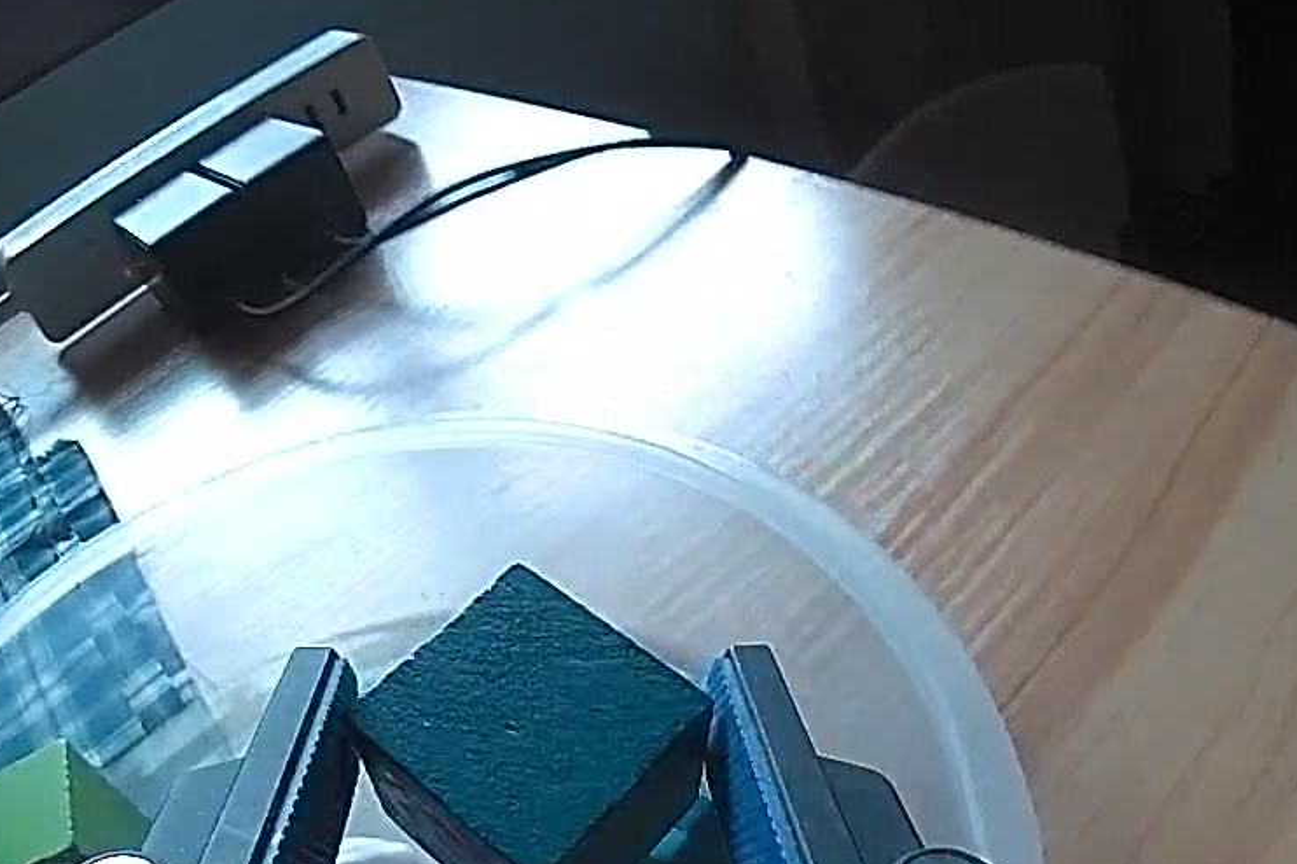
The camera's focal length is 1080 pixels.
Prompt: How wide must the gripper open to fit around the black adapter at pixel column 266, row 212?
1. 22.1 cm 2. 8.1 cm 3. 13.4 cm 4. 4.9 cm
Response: 2. 8.1 cm

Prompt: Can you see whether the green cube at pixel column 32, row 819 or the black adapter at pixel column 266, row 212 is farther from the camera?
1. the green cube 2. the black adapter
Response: 2. the black adapter

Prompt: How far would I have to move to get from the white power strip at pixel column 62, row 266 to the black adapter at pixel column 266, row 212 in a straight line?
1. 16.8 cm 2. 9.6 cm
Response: 2. 9.6 cm

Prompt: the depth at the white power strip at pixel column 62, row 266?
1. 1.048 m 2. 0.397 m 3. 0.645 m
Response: 2. 0.397 m

